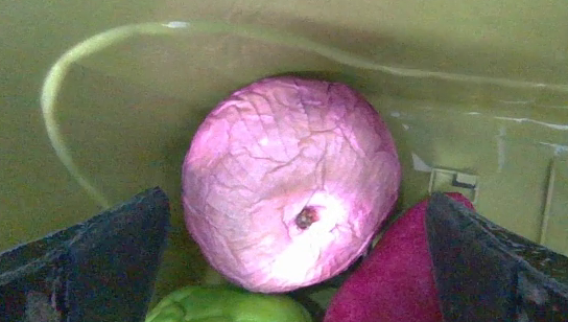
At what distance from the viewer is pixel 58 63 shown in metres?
0.104

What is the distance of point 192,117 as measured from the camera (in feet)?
0.505

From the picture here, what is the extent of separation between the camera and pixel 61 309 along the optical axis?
3.60 inches

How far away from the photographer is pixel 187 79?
13.4 cm

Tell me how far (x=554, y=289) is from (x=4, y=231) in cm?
12.6

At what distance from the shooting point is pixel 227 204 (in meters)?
0.138

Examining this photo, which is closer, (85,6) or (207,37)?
(85,6)

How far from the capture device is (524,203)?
0.165 m

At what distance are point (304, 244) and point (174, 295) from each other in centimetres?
5.8

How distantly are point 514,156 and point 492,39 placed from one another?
3.01 inches

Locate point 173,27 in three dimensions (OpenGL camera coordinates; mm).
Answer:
(-26, 32, -109)

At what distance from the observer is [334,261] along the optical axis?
146mm

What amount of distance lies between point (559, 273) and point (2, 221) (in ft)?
0.420

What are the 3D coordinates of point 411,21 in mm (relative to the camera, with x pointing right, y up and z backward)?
(31, 33, -105)

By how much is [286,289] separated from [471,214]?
0.219ft

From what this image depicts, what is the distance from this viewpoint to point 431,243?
0.138 meters

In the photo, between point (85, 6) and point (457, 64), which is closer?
point (85, 6)

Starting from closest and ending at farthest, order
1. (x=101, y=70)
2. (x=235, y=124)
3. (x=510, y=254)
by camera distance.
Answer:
(x=510, y=254) < (x=101, y=70) < (x=235, y=124)

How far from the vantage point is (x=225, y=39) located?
120 millimetres

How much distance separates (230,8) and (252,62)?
0.031m

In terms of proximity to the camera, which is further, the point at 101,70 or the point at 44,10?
the point at 101,70

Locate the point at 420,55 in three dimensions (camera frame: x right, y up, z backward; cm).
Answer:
(3.9, 3.0, -12.6)

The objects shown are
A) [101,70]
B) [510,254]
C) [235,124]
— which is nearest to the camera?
[510,254]
